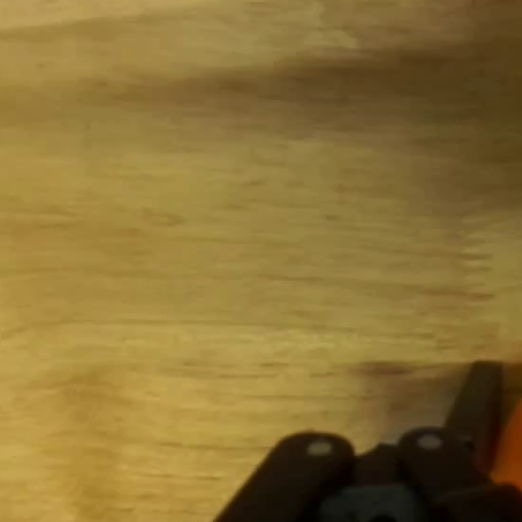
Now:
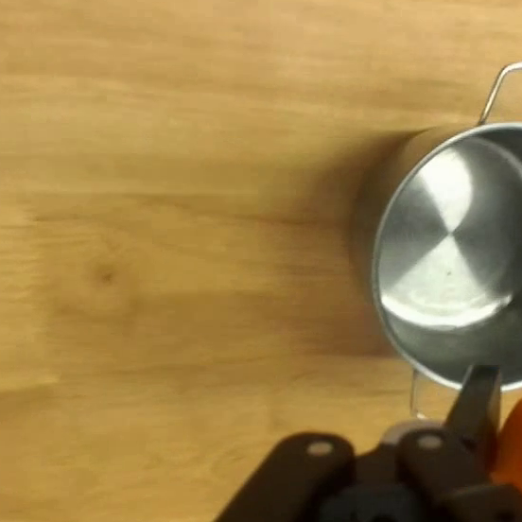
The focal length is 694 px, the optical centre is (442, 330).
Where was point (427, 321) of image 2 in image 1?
out of view
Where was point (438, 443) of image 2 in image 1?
on the gripper
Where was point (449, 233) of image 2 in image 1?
out of view
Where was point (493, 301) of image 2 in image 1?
out of view
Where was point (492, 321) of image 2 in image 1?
out of view
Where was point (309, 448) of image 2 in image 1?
on the gripper
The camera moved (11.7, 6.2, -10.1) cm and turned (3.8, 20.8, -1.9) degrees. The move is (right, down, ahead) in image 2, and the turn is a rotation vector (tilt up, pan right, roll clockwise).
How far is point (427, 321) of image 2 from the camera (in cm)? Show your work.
Match in image 1: out of view, so can't triangulate
Estimated depth ≈ 31.2 cm
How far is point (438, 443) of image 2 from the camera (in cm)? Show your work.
Match in image 1: it moves with the camera, so can't triangulate
Estimated depth ≈ 12.4 cm
